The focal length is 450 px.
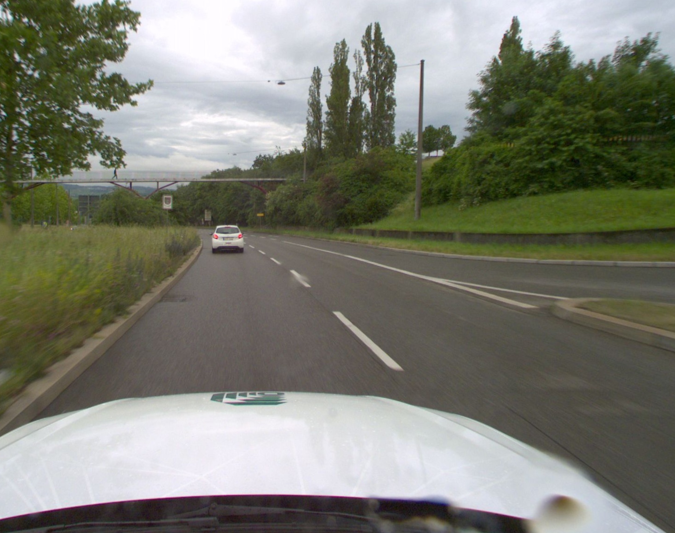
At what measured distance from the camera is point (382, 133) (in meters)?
70.3

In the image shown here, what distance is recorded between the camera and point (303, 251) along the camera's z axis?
24308 mm

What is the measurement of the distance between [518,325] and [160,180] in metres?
62.6

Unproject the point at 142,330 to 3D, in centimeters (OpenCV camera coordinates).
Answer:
(-290, 95, 634)

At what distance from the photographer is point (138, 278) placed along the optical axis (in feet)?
26.8

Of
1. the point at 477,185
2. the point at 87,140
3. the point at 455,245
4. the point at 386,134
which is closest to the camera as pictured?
the point at 87,140

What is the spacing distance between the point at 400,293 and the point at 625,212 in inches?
512

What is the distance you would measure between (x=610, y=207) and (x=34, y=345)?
2089 cm

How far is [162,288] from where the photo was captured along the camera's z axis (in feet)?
31.1

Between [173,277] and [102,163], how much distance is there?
4.47 metres

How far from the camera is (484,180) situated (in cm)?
2759

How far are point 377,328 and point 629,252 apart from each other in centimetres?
1269

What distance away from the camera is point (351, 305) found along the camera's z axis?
28.4 ft

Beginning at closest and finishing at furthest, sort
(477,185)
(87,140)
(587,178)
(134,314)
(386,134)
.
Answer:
(134,314), (87,140), (587,178), (477,185), (386,134)

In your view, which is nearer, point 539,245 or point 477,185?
point 539,245

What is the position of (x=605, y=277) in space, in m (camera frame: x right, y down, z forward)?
(6.37, 0.18, 12.94)

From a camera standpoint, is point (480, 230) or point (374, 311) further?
point (480, 230)

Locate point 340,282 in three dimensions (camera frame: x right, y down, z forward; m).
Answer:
(-0.04, 0.37, 12.04)

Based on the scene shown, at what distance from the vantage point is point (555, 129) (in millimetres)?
25619

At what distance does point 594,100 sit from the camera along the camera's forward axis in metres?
24.5

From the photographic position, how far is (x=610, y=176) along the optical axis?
80.5 feet

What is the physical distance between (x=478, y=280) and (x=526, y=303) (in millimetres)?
3230

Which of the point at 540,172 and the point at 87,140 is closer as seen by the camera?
the point at 87,140
